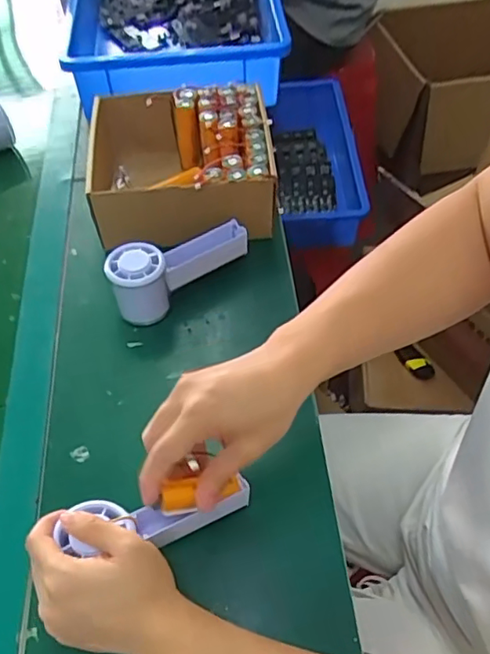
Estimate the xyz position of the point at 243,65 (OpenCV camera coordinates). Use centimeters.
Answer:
(-0.6, -31.0, 82.5)

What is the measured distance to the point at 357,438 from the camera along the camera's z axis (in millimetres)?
667

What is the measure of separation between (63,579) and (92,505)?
0.07m

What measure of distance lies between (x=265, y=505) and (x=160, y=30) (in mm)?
873

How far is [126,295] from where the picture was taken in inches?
21.36

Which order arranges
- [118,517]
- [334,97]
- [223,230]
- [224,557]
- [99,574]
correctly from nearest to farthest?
[99,574], [118,517], [224,557], [223,230], [334,97]

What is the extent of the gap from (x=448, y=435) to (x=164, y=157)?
0.50 meters

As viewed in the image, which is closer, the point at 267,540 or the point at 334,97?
the point at 267,540

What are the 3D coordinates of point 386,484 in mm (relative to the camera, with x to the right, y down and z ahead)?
(163, 190, 611)

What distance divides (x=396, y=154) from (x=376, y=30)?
0.30m

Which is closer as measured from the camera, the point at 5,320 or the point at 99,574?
the point at 99,574

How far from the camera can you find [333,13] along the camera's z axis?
1518 millimetres

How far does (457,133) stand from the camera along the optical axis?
180.2 centimetres

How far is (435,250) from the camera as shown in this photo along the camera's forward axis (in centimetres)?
44.9

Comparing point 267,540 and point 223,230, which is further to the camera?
point 223,230

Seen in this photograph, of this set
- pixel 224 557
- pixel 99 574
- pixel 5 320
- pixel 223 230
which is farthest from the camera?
pixel 5 320

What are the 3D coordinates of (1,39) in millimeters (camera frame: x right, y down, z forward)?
(-918, -991, 2372)

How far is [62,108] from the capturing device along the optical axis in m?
0.91

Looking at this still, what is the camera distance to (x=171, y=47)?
1028 mm

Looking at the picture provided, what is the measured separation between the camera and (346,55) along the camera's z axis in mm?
1699

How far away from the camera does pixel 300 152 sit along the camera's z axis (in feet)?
3.87

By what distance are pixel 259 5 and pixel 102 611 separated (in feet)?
3.22

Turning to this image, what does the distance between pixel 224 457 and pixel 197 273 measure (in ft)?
0.90
